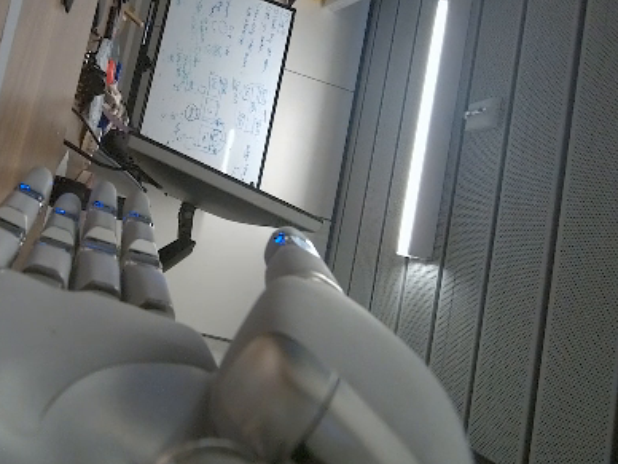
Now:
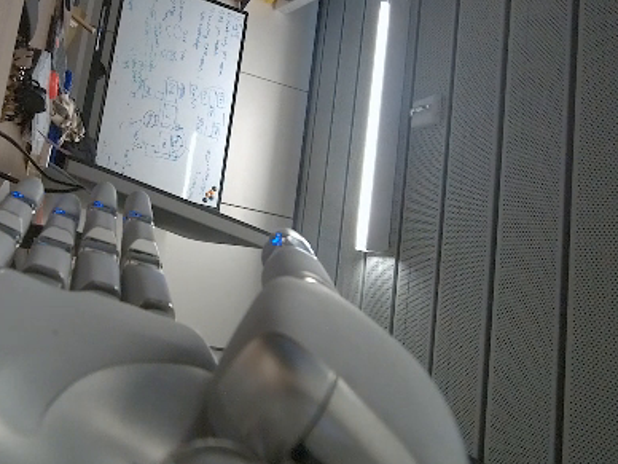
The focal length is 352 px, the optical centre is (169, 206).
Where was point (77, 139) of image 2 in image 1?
[121, 128]
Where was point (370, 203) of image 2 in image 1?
[415, 206]
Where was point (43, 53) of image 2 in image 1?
[104, 40]
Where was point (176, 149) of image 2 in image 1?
[215, 143]
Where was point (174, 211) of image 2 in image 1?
[226, 190]
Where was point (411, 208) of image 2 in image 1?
[461, 213]
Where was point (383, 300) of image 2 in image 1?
[423, 306]
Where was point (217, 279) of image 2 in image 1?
[250, 275]
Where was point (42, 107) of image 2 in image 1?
[101, 90]
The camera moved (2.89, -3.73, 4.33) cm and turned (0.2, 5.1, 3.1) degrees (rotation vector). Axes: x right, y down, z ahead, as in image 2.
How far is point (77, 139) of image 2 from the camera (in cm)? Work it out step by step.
Same point in image 1: (121, 128)
Lens distortion: small, but non-square pixels can throw off triangulation
Depth ≈ 168.1 cm
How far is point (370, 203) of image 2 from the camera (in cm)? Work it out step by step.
Same point in image 1: (415, 206)
Lens distortion: small
Corrected for the turn = (415, 206) rotated by (-0.2, -5.1, -3.1) degrees = (371, 195)
Shift in y = 195 - 203 = -8 px, too small to triangulate
Depth ≈ 166.8 cm
